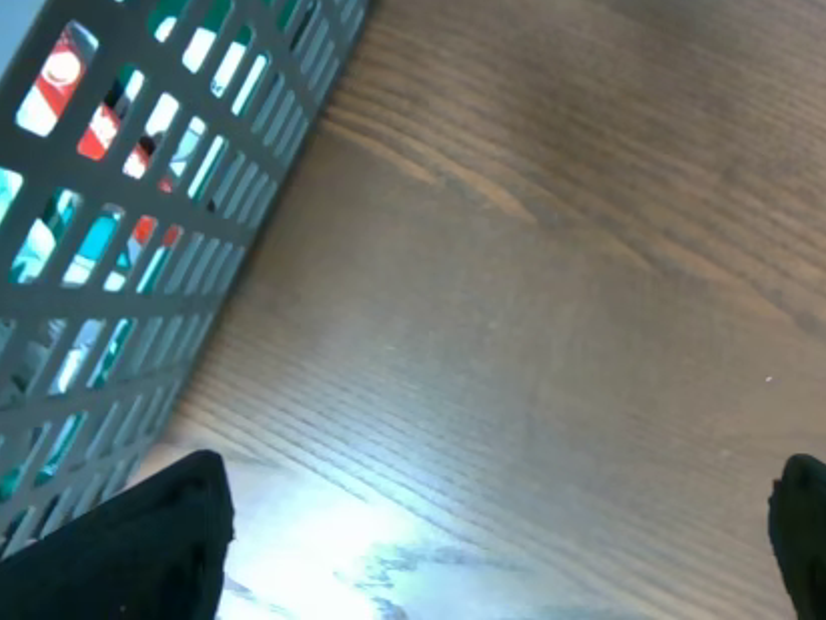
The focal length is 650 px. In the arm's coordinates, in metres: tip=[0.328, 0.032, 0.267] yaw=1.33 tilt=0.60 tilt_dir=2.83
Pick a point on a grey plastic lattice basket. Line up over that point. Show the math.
Grey plastic lattice basket: pixel (49, 249)
Where the gripper would land: (471, 386)
Error right in the picture ~ -0.116 m
Error up in the picture ~ 0.046 m
Picture right, in the arm's axes = (cos(yaw), sin(yaw)) = (cos(1.33), sin(1.33)) = (0.238, 0.971)
Picture up, in the arm's axes = (-sin(yaw), cos(yaw)) = (-0.971, 0.238)
Move = error right * picture right + error up * picture up = -0.116 * (0.238, 0.971) + 0.046 * (-0.971, 0.238) = (-0.072, -0.102) m
Target = tip + move = (0.328, 0.032) + (-0.072, -0.102) = (0.256, -0.070) m
Length of the move = sqrt((-0.072)**2 + (-0.102)**2) = 0.125 m
Lined up before the move (within 0.02 m)? 0.125 >= 0.02, so no
